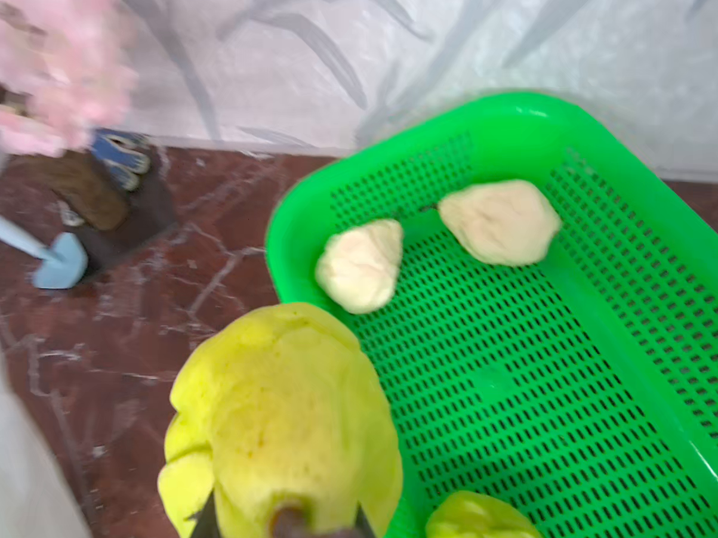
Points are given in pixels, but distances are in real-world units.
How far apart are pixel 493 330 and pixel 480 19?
0.246 metres

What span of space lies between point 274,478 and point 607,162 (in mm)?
343

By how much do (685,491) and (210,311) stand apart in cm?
40.1

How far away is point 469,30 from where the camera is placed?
0.376 meters

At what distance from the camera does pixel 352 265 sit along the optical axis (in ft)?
1.136

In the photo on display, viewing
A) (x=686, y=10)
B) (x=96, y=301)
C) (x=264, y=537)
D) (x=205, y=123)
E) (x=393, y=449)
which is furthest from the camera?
(x=205, y=123)

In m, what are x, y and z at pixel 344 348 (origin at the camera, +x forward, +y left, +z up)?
(0.107, 0.005, -0.020)

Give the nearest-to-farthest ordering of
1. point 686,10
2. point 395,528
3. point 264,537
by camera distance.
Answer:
point 264,537 → point 395,528 → point 686,10

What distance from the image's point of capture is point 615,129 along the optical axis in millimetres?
436

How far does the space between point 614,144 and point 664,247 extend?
76 millimetres

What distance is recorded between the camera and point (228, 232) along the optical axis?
17.80 inches

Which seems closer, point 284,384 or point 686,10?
point 284,384

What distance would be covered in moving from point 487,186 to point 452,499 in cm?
23.5

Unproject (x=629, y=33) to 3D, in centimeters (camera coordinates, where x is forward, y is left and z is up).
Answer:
(36.3, -20.3, 17.0)

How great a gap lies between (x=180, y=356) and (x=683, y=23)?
1.611 feet

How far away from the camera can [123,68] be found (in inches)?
8.74

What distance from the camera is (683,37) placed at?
1.188ft

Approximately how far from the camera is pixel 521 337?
0.376 m

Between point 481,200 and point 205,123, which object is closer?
point 481,200

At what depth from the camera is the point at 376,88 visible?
437mm

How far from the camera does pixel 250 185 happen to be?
0.479 metres

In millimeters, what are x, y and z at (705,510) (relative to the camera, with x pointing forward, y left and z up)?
(321, -226, -152)
